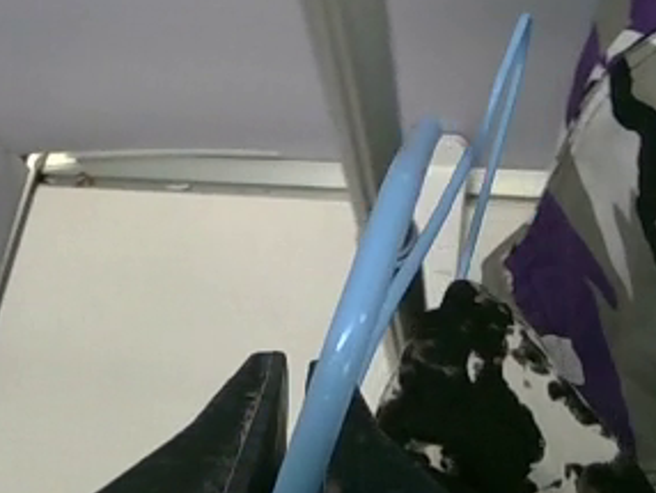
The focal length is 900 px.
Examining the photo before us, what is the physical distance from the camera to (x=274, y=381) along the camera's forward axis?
0.434 feet

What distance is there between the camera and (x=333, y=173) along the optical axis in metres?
0.652

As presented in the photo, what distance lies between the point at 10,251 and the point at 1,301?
0.042m

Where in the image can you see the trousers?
[492,393]

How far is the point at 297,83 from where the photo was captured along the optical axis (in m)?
0.579

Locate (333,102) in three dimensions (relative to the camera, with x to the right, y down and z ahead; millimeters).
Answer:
(2, -38, 237)

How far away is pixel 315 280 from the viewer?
24.24 inches

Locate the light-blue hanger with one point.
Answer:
(356, 303)

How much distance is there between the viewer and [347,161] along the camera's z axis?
266mm

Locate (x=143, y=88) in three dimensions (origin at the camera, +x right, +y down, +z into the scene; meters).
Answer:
(-0.124, -0.106, 0.609)

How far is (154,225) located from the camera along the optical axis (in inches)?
26.01

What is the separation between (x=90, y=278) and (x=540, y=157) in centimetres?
33.1

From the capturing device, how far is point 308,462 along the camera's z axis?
0.102 metres

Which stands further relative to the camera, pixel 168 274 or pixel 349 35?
pixel 168 274

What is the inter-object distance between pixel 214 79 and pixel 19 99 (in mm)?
155

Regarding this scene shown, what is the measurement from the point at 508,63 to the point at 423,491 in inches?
17.86

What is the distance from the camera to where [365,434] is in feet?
0.348

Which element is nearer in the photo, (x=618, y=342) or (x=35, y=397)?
(x=618, y=342)
